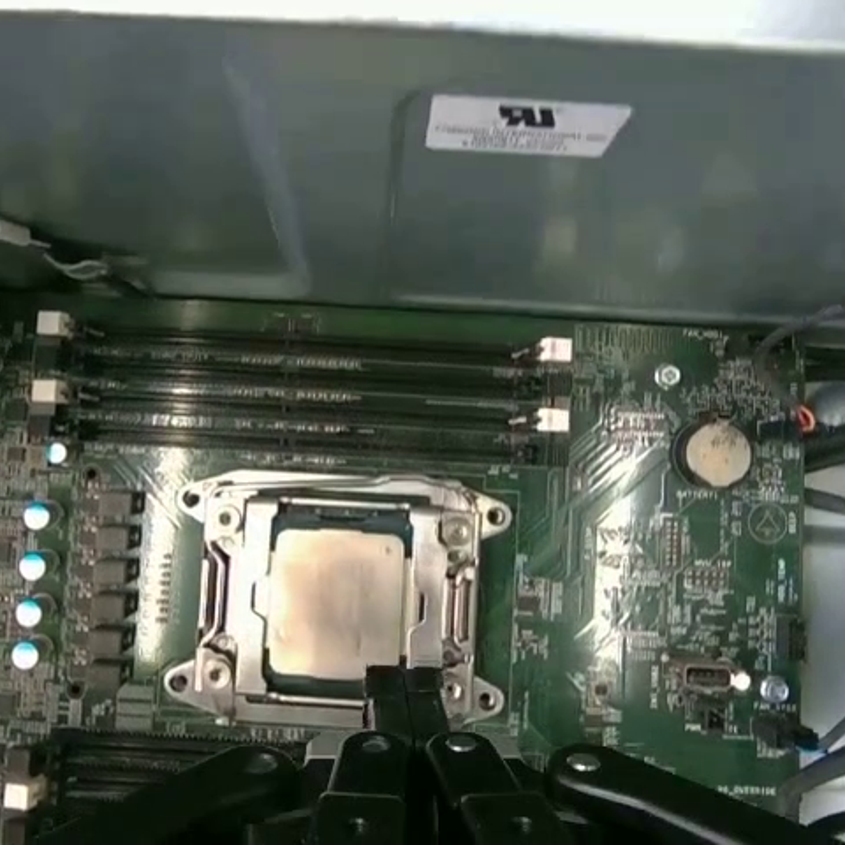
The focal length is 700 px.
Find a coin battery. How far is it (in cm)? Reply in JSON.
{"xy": [715, 453], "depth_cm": 21.1}
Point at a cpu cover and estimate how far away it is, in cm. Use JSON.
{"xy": [458, 608], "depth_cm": 20.7}
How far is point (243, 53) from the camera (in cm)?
9.7
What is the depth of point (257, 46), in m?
0.095
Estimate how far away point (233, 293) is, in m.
0.220
